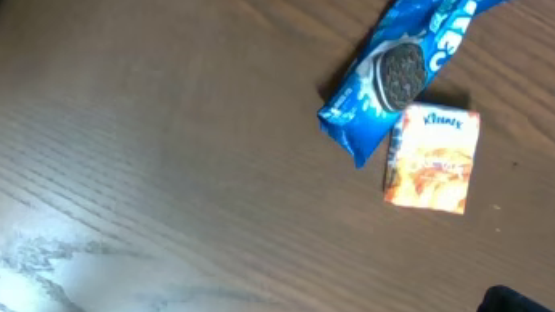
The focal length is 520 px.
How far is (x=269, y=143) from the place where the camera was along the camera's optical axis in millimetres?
377

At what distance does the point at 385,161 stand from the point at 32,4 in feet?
0.893

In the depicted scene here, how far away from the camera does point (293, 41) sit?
0.371 m

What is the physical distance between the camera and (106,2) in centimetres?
33.8

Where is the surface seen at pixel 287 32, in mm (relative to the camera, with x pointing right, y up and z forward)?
(6, 87, 368)

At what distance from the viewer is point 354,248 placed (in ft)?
1.320

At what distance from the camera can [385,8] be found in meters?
0.382

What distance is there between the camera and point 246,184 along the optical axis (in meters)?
0.377

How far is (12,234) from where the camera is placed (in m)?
0.345

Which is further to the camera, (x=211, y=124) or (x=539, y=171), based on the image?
(x=539, y=171)

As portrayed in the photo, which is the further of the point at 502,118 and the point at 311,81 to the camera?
the point at 502,118

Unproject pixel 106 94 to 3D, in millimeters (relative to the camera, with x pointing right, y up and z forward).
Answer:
(-117, 42, 346)

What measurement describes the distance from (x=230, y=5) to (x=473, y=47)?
18.5cm

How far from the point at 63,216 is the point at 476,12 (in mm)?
313

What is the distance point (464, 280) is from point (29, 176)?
0.334 meters

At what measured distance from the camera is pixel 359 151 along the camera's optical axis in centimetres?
37.4

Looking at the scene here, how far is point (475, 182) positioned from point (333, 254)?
0.402ft

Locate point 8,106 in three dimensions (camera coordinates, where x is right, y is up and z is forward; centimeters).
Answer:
(-18.1, 3.3, 33.3)

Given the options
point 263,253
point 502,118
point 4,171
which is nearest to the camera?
point 4,171

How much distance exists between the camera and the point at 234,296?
0.387 m

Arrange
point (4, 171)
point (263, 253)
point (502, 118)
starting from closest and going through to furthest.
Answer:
point (4, 171) → point (263, 253) → point (502, 118)

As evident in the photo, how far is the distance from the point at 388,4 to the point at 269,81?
103mm

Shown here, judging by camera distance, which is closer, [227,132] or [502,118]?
[227,132]
